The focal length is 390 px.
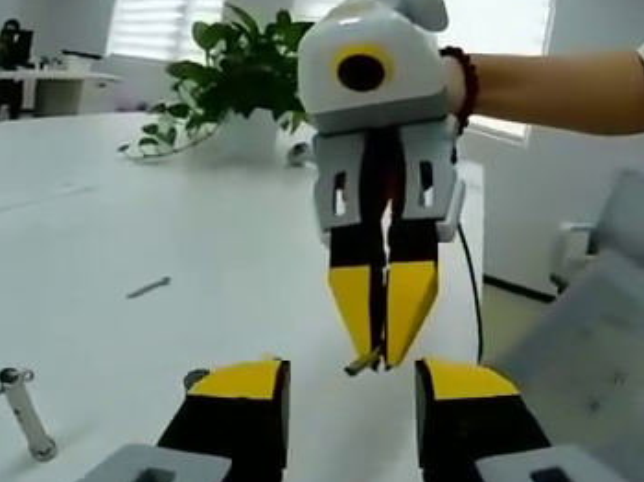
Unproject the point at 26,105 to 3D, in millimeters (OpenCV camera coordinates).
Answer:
(-3082, -1249, 2971)

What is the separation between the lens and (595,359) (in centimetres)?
21.8

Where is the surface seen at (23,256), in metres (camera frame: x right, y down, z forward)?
(-0.314, 0.028, 0.321)

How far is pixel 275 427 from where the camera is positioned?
3.21 inches

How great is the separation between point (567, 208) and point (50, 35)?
596.6cm

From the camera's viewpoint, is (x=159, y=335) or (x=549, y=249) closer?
(x=159, y=335)

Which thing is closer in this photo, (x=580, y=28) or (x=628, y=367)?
(x=628, y=367)

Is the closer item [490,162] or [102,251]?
[102,251]

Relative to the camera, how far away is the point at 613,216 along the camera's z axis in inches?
62.00

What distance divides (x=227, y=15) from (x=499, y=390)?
325.4cm

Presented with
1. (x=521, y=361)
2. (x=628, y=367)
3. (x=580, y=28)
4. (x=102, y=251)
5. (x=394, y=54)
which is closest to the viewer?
(x=394, y=54)

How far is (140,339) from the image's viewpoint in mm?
280

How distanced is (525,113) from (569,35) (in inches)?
87.66

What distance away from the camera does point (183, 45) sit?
9.627 feet

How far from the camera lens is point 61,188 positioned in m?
0.50

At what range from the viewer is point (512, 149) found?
6.766 ft

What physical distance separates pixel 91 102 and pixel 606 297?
3.40 metres

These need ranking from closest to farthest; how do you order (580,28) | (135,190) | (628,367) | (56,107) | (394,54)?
(394,54)
(628,367)
(135,190)
(580,28)
(56,107)

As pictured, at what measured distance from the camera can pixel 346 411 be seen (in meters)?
0.26

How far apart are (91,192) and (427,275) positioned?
0.54 metres

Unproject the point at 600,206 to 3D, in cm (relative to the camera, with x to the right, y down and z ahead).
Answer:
(166.0, -15.3, 189.1)

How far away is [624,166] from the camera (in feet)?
5.77

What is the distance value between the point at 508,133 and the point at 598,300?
2.12 m
